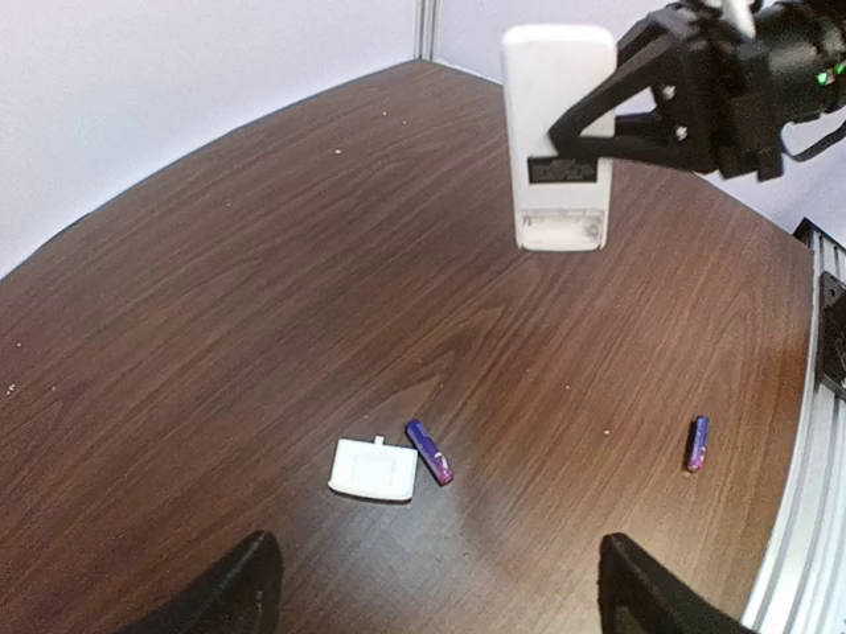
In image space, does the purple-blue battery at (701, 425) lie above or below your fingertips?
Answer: above
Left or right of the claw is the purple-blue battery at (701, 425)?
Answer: right
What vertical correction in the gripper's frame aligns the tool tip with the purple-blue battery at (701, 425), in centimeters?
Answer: down: 9.0
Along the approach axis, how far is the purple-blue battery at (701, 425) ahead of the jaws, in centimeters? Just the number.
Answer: 16.3
